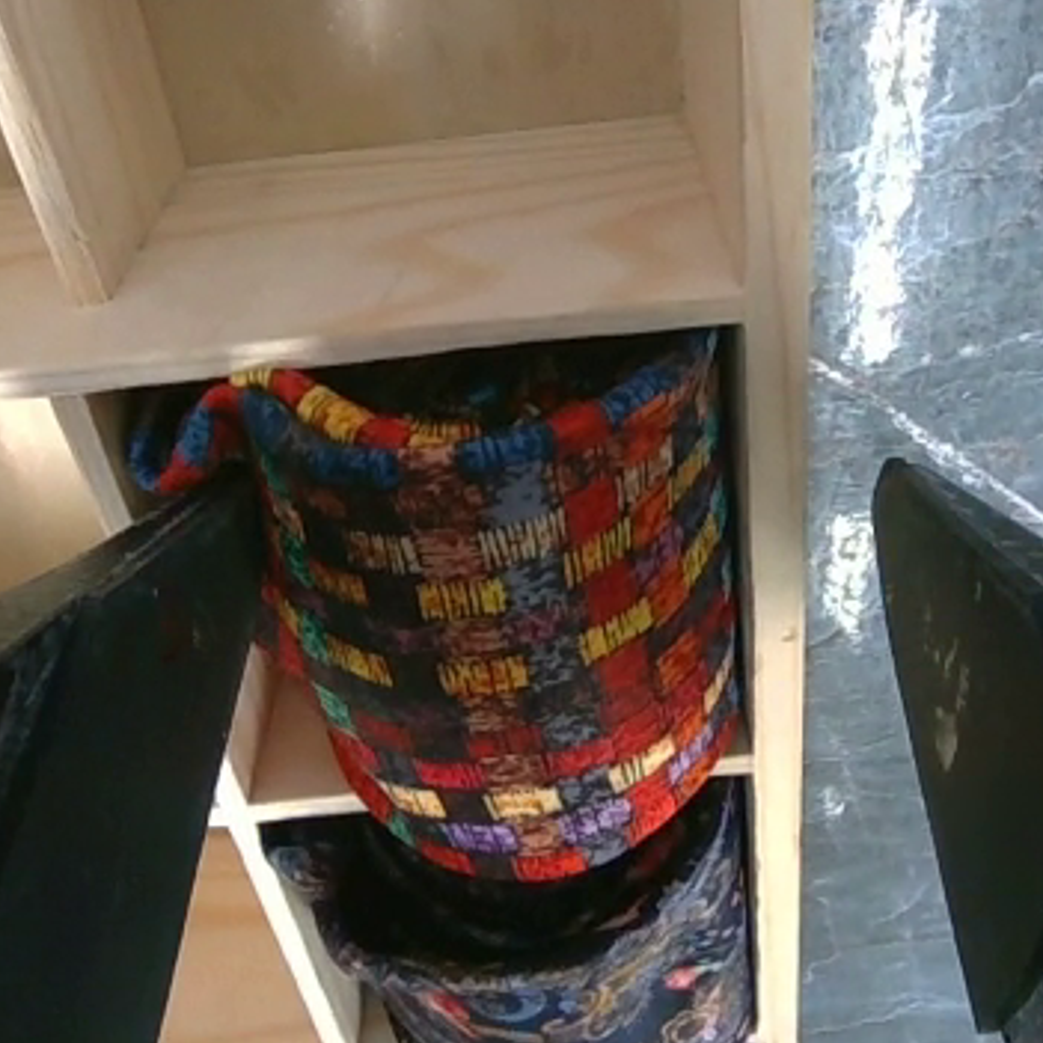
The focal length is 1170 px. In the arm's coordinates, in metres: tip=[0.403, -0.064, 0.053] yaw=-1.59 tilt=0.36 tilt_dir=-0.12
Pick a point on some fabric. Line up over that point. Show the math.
Fabric: pixel (613, 964)
Going straight down, the gripper lands at: (568, 498)
Gap right in the image ~ 0.004 m
Gap up in the image ~ -0.059 m
Image right, in the arm's axes = (cos(yaw), sin(yaw)) = (cos(-1.59), sin(-1.59)) = (-0.019, -1.000)
Image up, in the arm's axes = (-sin(yaw), cos(yaw)) = (1.000, -0.019)
Move = gap right * image right + gap up * image up = 0.004 * (-0.019, -1.000) + (-0.059) * (1.000, -0.019) = (-0.059, -0.003) m
New position = tip + move = (0.403, -0.064) + (-0.059, -0.003) = (0.344, -0.067) m
Distance to move = sqrt((-0.059)**2 + (-0.003)**2) = 0.059 m
Lined up before the move (within 0.02 m)? 0.059 >= 0.02, so no
